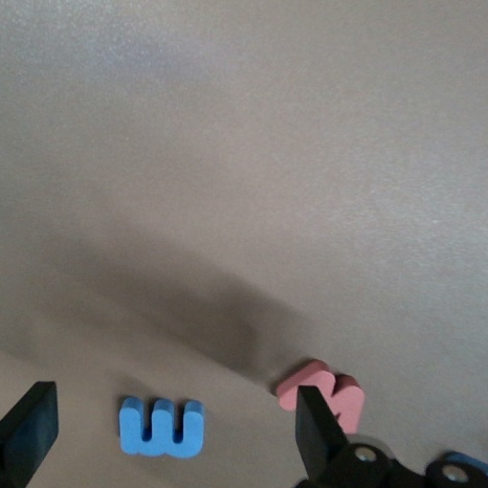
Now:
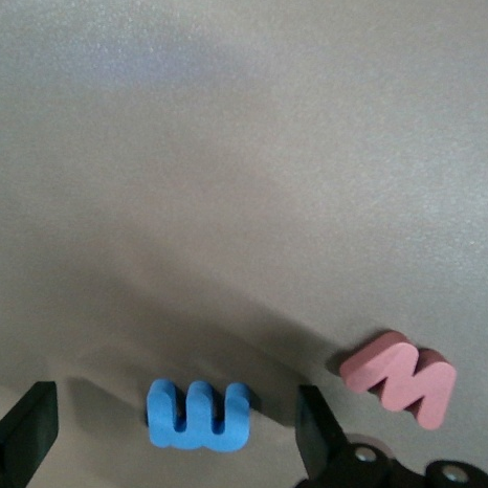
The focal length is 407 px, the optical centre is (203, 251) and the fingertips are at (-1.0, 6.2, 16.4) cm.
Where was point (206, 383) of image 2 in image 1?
[169, 400]
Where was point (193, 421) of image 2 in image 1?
[157, 432]
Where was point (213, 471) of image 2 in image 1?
[173, 474]
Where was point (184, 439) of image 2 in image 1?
[150, 447]
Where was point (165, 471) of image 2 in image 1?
[134, 474]
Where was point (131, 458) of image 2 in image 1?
[105, 461]
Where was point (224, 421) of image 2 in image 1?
[183, 432]
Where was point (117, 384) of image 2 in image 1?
[96, 390]
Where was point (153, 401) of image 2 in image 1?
[125, 415]
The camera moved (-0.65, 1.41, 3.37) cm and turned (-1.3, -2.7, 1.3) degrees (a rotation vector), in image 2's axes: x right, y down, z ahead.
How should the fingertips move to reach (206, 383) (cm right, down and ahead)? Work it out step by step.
In image 1: (169, 400)
Lens distortion: small, but the parallax is too slight for a reliable depth
Depth ≈ 14.7 cm
Right of the camera = (x − centre x) × depth / focal length = (206 − 203) × 14.7 / 407 = 0.1 cm
Down from the camera = (y − centre y) × depth / focal length = (383 − 251) × 14.7 / 407 = 4.8 cm
From the fingertips = (right, down, depth) − fingertips = (0.1, 4.8, 14.7) − (-1.0, 6.2, 16.4) = (1.1, -1.4, -1.7) cm
Would the fingertips close on that exact spot? maybe
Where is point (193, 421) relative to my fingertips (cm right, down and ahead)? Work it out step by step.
In image 1: (157, 432)
Lens distortion: small, but the parallax is too slight for a reliable depth
Depth ≈ 14.5 cm
Right of the camera = (x − centre x) × depth / focal length = (193 − 203) × 14.5 / 407 = -0.4 cm
Down from the camera = (y − centre y) × depth / focal length = (421 − 251) × 14.5 / 407 = 6.1 cm
From the fingertips = (right, down, depth) − fingertips = (-0.4, 6.1, 14.5) − (-1.0, 6.2, 16.4) = (0.6, -0.1, -1.9) cm
Would the fingertips close on that exact spot? yes
